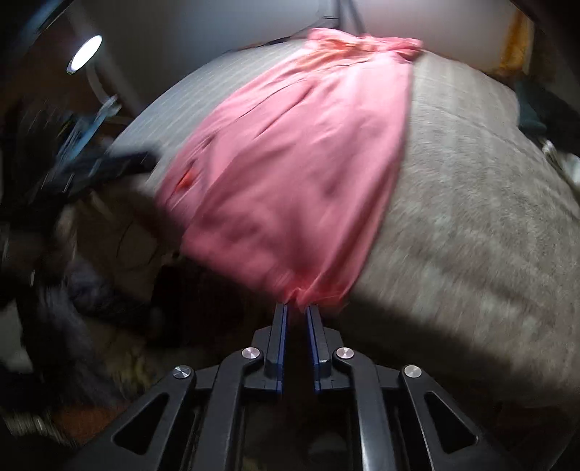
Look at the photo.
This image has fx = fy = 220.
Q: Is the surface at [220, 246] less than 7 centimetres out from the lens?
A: nope
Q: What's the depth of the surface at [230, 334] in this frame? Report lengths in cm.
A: 46.4 centimetres
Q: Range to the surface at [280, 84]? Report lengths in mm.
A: 224 millimetres
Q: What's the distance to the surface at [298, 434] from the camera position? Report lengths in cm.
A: 29.6 centimetres
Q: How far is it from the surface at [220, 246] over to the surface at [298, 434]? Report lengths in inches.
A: 14.1 inches
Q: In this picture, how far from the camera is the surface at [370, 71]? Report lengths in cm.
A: 21.8 centimetres
